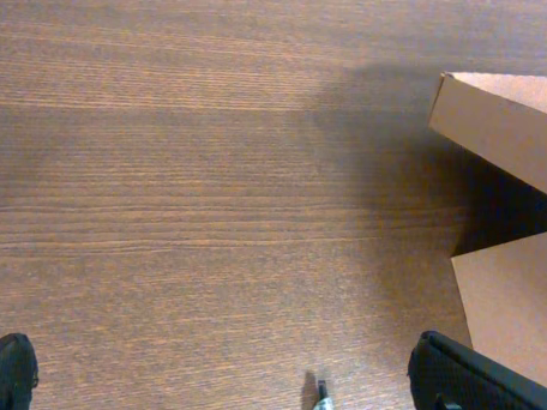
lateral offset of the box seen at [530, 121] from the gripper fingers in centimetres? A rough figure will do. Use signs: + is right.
17

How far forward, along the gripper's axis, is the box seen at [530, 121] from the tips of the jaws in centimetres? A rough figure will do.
15

